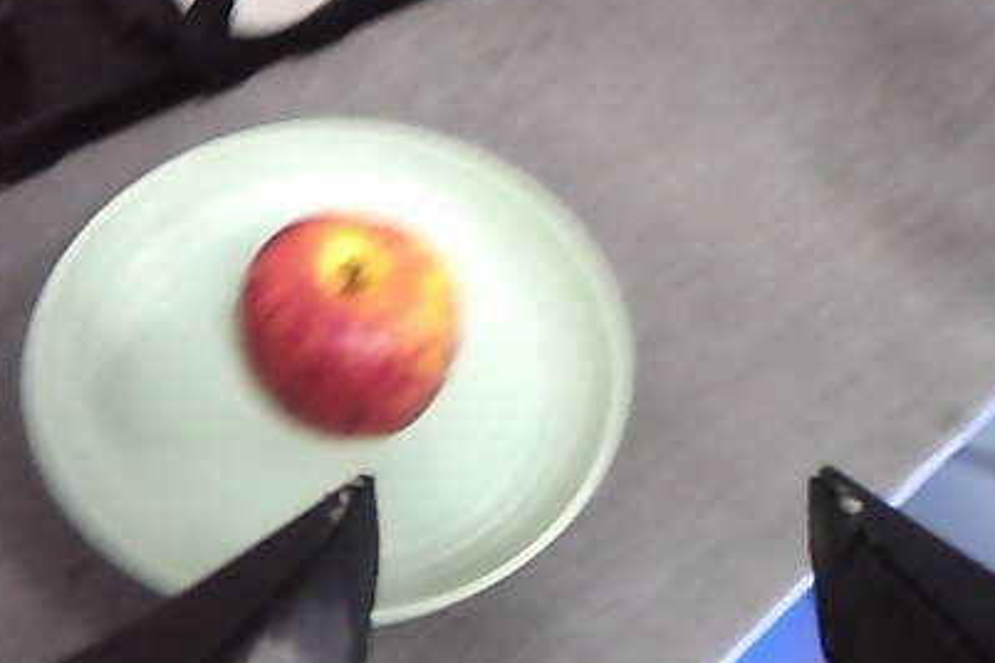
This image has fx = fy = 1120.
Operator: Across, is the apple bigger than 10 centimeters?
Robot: Nope
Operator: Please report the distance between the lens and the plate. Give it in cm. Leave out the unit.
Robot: 38.1
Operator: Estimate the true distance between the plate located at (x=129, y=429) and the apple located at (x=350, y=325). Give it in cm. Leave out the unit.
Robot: 9.4
